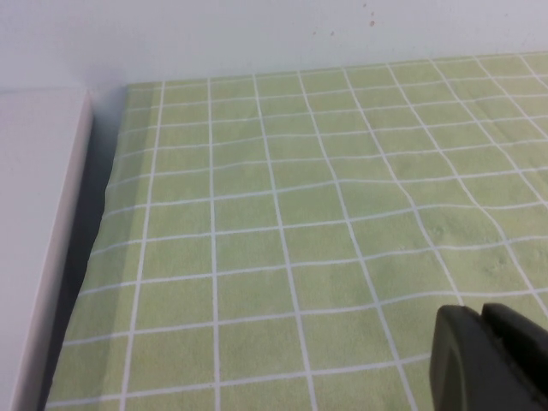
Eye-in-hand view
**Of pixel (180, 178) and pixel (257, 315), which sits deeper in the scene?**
Farther: pixel (180, 178)

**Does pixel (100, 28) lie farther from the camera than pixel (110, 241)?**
yes

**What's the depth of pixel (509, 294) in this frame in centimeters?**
I'd say 30.9 centimeters.

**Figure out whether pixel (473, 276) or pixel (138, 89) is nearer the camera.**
Pixel (473, 276) is closer to the camera.

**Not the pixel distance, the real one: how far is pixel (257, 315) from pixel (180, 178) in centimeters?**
Close to 15.8 centimeters.

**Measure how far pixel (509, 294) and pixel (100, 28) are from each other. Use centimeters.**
Best guess: 43.7 centimeters.

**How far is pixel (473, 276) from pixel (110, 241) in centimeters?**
Best guess: 24.3 centimeters.

